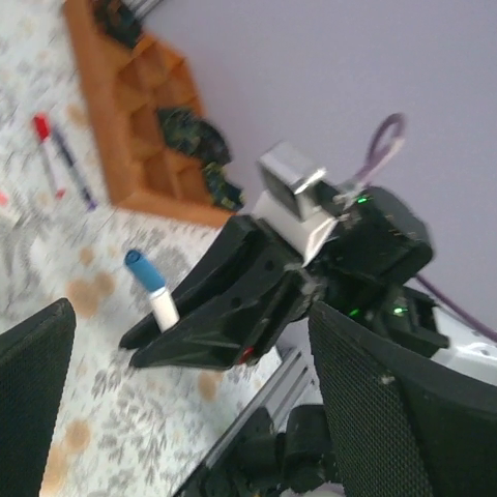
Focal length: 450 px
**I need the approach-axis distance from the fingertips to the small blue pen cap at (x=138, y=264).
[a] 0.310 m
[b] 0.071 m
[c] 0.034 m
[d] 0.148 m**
b

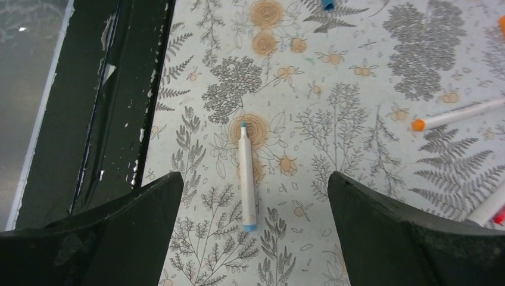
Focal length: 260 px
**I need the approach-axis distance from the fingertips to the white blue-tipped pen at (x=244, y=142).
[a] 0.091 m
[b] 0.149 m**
a

